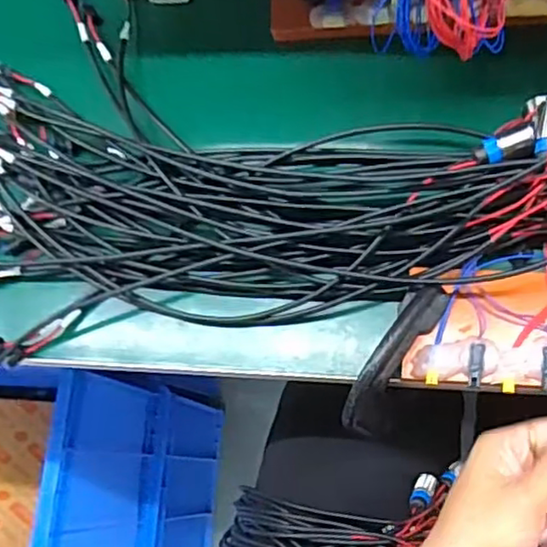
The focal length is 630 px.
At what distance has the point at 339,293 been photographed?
0.390m

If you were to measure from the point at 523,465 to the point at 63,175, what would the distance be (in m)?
0.346

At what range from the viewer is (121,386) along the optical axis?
0.883 m

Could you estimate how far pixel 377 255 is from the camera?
15.09 inches

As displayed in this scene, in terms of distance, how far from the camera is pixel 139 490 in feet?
2.996

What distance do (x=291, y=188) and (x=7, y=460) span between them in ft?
2.219

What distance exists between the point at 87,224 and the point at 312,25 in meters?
0.198

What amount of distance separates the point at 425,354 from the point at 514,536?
117 mm

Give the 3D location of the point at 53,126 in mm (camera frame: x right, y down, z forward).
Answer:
(-138, -91, 495)

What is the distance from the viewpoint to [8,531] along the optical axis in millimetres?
904

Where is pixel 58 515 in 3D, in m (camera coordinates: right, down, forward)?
(-0.237, 0.279, 0.754)

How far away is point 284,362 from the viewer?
1.322 ft

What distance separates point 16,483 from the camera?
0.918 m

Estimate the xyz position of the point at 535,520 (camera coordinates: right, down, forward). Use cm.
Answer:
(13.5, 12.7, 29.2)

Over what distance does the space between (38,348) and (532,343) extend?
319 millimetres

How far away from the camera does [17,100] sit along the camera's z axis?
50.5 centimetres

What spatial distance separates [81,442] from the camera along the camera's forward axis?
31.41 inches

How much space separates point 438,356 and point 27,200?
28.8 cm
